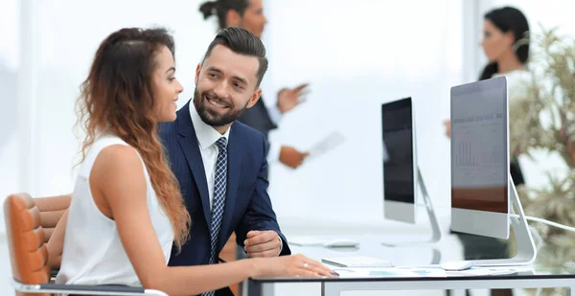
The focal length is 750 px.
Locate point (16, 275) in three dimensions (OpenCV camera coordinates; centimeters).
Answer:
(-62, 29, 172)

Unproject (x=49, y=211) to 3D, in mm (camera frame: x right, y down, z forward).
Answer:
(-737, 196, 2316)

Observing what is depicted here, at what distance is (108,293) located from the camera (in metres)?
1.62

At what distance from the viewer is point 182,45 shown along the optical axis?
504 centimetres

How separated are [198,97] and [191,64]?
2.86 m

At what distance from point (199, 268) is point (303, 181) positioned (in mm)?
3473

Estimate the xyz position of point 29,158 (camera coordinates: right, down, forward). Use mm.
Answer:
(-1720, 70, 4984)

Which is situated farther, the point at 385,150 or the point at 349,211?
the point at 349,211

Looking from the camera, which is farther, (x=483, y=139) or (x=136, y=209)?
(x=483, y=139)

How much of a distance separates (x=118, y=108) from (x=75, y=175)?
12.3 feet

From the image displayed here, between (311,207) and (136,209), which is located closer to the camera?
(136,209)

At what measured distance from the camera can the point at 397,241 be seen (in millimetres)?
2809

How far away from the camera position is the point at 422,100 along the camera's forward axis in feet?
17.1

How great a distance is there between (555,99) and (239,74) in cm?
225

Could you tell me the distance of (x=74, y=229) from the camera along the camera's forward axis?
172 centimetres

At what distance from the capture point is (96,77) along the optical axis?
1756 millimetres

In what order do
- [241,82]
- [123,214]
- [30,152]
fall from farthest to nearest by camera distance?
1. [30,152]
2. [241,82]
3. [123,214]

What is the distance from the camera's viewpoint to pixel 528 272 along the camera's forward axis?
192 cm

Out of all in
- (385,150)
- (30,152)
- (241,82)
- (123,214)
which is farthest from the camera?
(30,152)

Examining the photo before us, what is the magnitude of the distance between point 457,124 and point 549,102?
63.7 inches

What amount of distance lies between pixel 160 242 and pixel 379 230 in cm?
354

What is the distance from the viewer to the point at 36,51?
16.4ft

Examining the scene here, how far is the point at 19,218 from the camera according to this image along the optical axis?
5.57 ft
